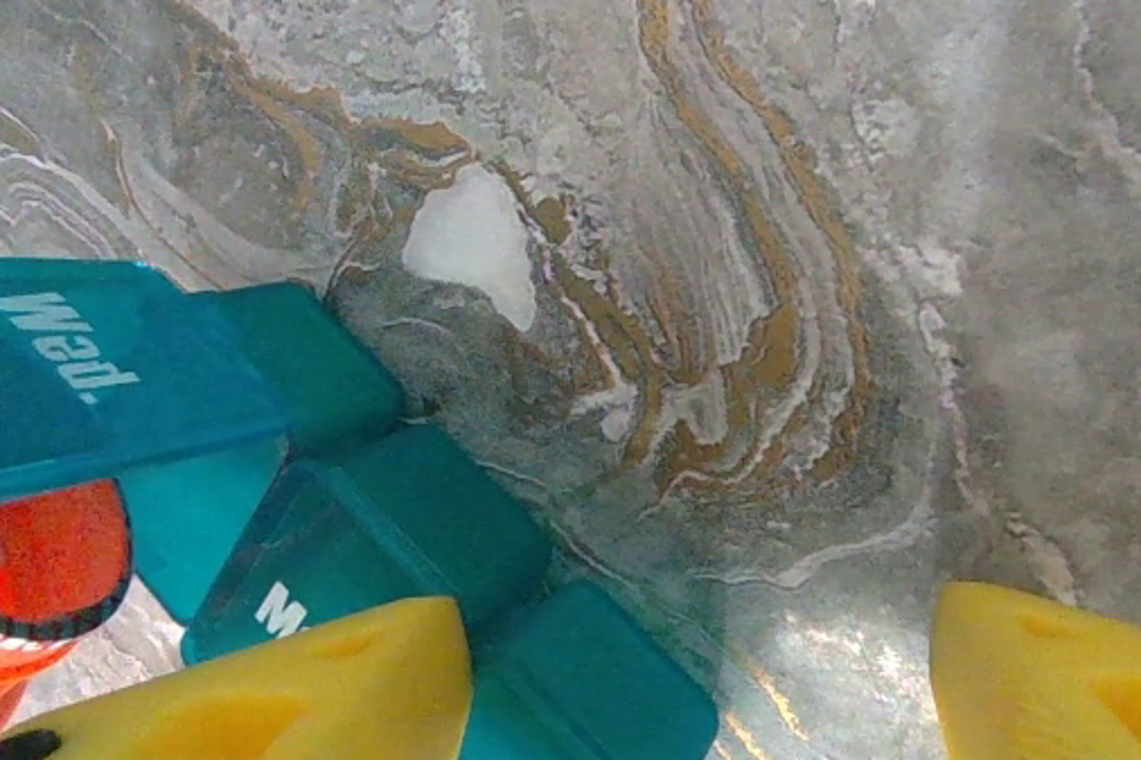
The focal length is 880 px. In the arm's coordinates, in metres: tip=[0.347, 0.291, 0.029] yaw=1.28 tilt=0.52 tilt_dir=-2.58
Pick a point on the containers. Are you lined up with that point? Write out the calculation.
Containers: at (393, 535)
Going straight down, the gripper lands at: (740, 583)
Offset right in the picture ≈ -0.033 m
Offset up in the picture ≈ 0.010 m
Picture right, in the arm's axes = (cos(yaw), sin(yaw)) = (cos(1.28), sin(1.28)) = (0.287, 0.958)
Picture up, in the arm's axes = (-sin(yaw), cos(yaw)) = (-0.958, 0.287)
Move = offset right * picture right + offset up * picture up = -0.033 * (0.287, 0.958) + 0.010 * (-0.958, 0.287) = (-0.019, -0.029) m
New position = tip + move = (0.347, 0.291) + (-0.019, -0.029) = (0.328, 0.262) m
Length of the move = sqrt((-0.019)^2 + (-0.029)^2) = 0.035 m
Lined up (within 0.02 m)? 0.035 >= 0.02, so no
